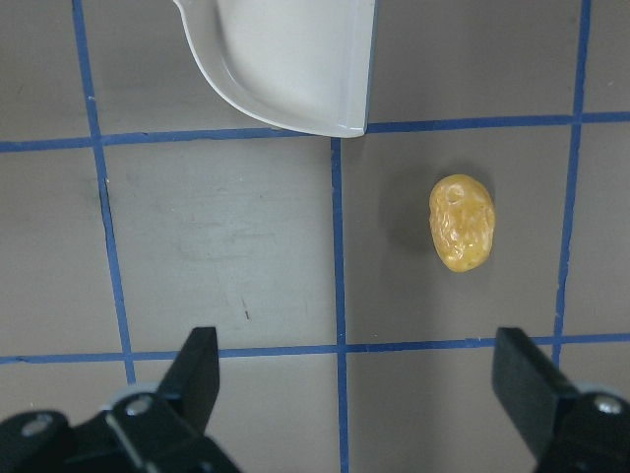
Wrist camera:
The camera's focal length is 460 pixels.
What is the true 3D distance from the potato located at (461, 224) to the spot at (271, 391)? Answer in a sentence. Answer: A straight line from the potato located at (461, 224) to the spot at (271, 391) would be 11.1 inches long.
Give me the direct distance from the spot at (36, 53) to the spot at (459, 90). Answer in a sentence. Answer: The spot at (459, 90) lies at a distance from the spot at (36, 53) of about 16.1 inches.
What distance separates the spot at (279, 86) from the spot at (321, 322)? Answer in a sentence. Answer: The spot at (279, 86) and the spot at (321, 322) are 9.9 inches apart.
Depth of the potato located at (461, 224) from the viewer? Answer in a sentence. Answer: The distance from the camera to the potato located at (461, 224) is 17.0 inches.
What's the distance from my viewpoint to the spot at (492, 67)? Answer in a sentence. Answer: The estimated depth of the spot at (492, 67) from the camera is 17.5 inches.
